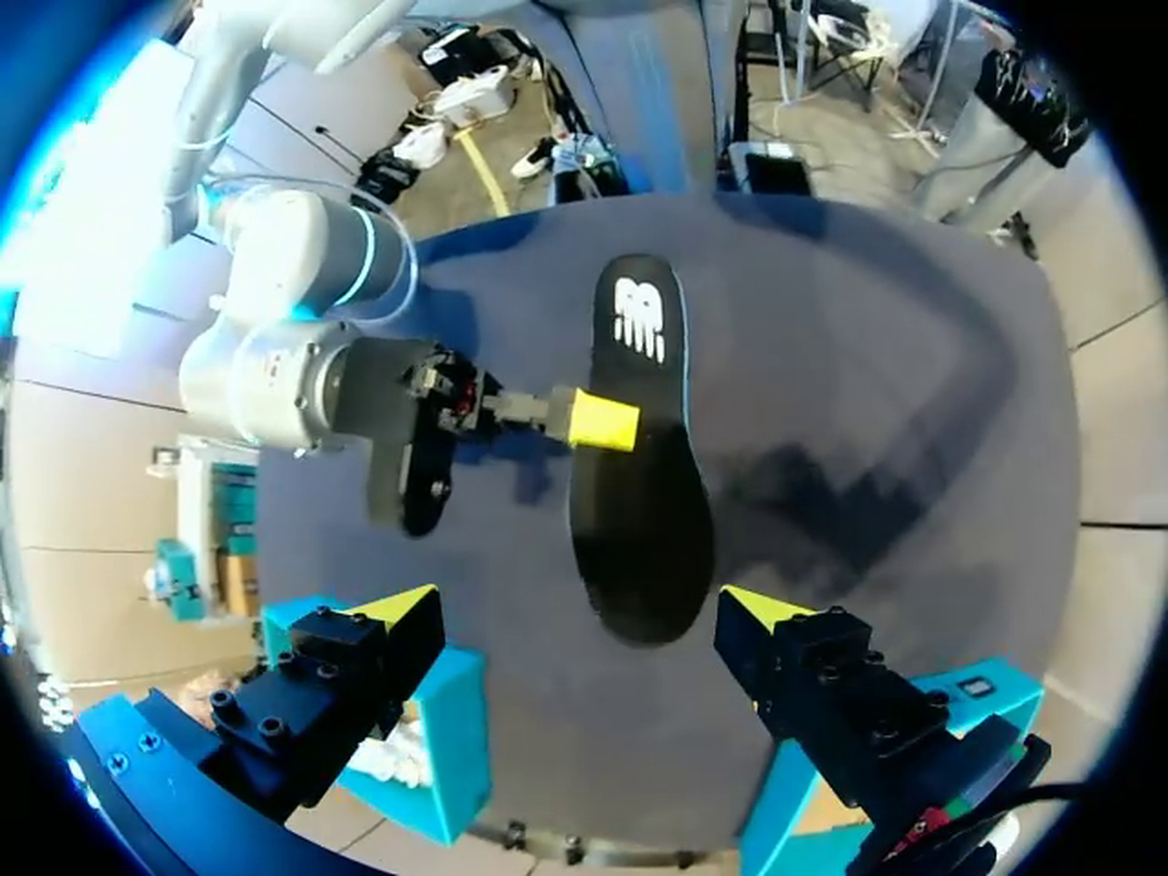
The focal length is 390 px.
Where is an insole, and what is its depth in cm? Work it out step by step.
Location: (639, 455)
Edge pixels: (574, 458), (688, 444)
Size in pixels = √((688 - 574)² + (458 - 444)²) = 115 px
Real size ≈ 6.6 cm
Distance = focal length · real size / size in pixels = 390 · 6.6 / 115 = 22.4 cm
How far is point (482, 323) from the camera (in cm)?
50.9
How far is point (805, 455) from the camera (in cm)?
37.3
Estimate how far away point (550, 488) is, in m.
0.455
